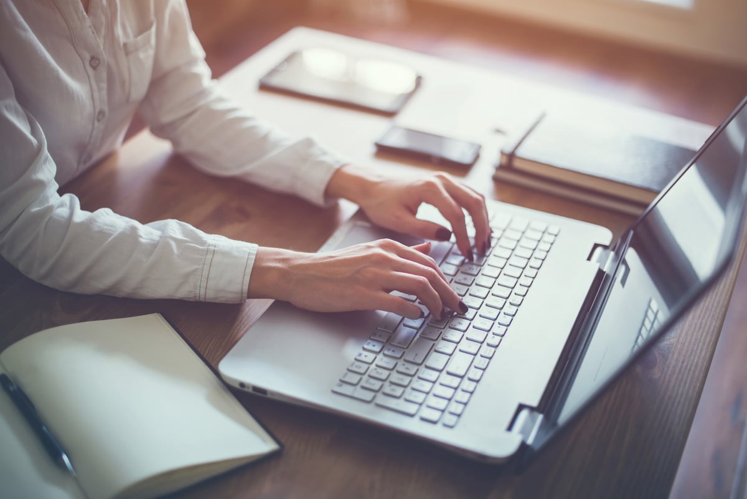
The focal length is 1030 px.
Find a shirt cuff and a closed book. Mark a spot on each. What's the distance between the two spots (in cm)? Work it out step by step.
Shirt cuff: at (317, 175), depth ≈ 120.9 cm
Closed book: at (596, 157), depth ≈ 126.0 cm
Difference in the image plane ≈ 34.0 cm
Depth difference = 126.0 − 120.9 = 5.1 cm
Total distance = √(difference in the image plane² + depth difference²) = √(34.0² + 5.1²) = 34.4 cm
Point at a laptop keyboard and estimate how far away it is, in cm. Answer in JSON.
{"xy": [451, 342], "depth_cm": 101.7}
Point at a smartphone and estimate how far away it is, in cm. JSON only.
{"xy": [429, 146], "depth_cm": 130.8}
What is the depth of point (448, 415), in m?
0.95
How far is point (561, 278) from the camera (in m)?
1.11
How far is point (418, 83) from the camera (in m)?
1.47
